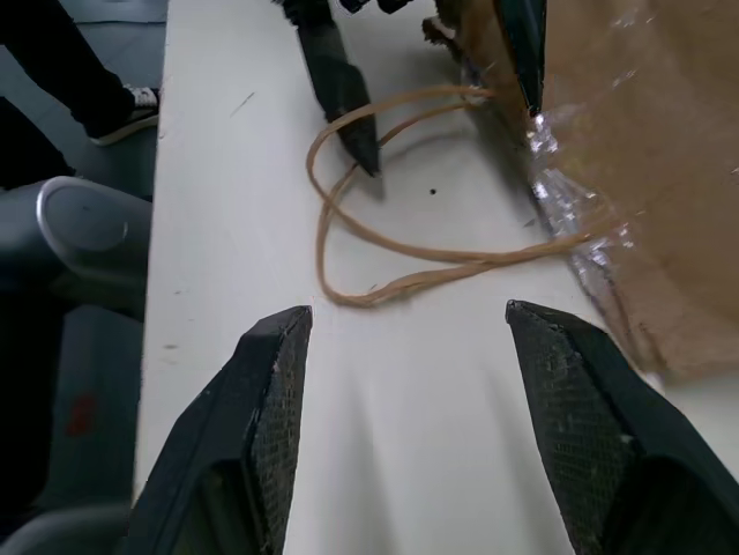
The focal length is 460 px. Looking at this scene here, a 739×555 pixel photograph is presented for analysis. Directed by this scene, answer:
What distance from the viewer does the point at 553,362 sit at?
3.11 inches

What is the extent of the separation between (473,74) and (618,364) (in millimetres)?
193

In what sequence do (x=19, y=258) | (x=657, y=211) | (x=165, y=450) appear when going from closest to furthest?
(x=165, y=450) → (x=657, y=211) → (x=19, y=258)

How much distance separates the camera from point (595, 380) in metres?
0.07

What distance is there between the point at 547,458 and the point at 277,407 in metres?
0.05

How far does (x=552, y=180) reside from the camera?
8.09 inches

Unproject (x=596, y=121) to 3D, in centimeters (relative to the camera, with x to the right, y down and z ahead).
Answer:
(11.4, -7.5, 21.8)

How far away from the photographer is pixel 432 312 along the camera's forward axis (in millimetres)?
178

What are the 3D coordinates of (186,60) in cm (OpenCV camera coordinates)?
(-10.0, -12.4, 25.9)

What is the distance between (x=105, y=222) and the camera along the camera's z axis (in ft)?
1.12

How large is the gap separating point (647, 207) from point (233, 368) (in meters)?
0.19

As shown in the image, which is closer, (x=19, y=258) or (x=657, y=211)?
(x=657, y=211)

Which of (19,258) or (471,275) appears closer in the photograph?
(471,275)

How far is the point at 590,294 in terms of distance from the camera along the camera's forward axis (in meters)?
0.18

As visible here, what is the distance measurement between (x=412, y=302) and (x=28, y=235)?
0.28m

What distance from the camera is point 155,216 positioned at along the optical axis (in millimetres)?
206

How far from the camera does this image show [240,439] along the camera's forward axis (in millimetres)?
61

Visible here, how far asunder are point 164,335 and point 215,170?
0.275 ft

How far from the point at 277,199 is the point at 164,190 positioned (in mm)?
55

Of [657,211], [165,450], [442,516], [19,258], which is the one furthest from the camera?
[19,258]

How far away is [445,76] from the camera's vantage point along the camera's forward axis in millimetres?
237

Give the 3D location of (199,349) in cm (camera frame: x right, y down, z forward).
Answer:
(-6.3, 2.8, 17.5)
